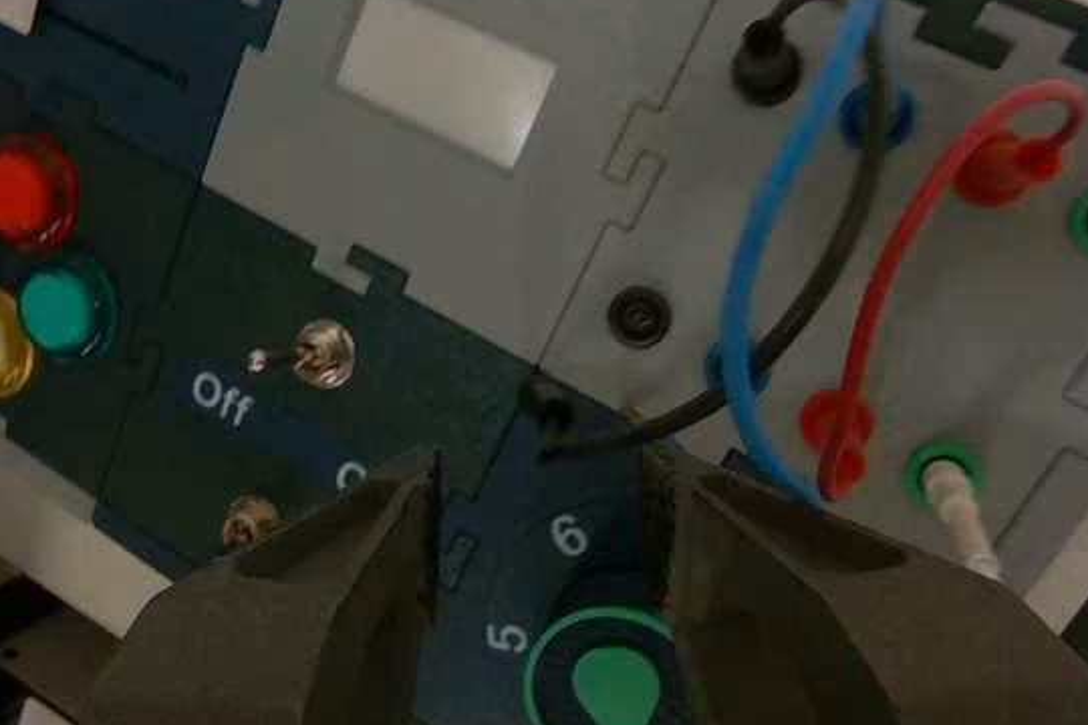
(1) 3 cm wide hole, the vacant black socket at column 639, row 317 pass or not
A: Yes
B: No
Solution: A
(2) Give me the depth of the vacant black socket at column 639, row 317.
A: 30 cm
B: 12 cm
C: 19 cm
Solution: C
